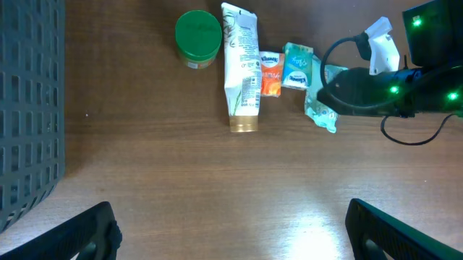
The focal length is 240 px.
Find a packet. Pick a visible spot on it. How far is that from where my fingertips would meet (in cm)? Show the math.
Where the fingertips would meet: at (230, 213), depth ~ 9.5 cm
Packet: at (272, 58), depth ~ 40.6 cm
Ahead = object depth - fingertip depth = 40.6 - 9.5 = 31.1 cm
Right of the fingertips ~ 7.0 cm
Down from the fingertips ~ -15.8 cm
Total distance = sqrt(ahead**2 + right**2 + down**2) = sqrt(31.1**2 + 7.0**2 + (-15.8)**2) = 35.6 cm
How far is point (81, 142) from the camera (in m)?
0.39
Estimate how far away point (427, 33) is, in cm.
23.0
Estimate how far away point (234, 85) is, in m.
0.39
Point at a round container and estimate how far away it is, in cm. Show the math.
Pixel: (198, 29)
Opposite edges: (176, 39), (221, 39)
Size in pixels = 221 - 176 = 45 px
Physical size ~ 6.2 cm
Depth = focal length * physical size / size in pixels = 240 * 6.2 / 45 = 33.1 cm
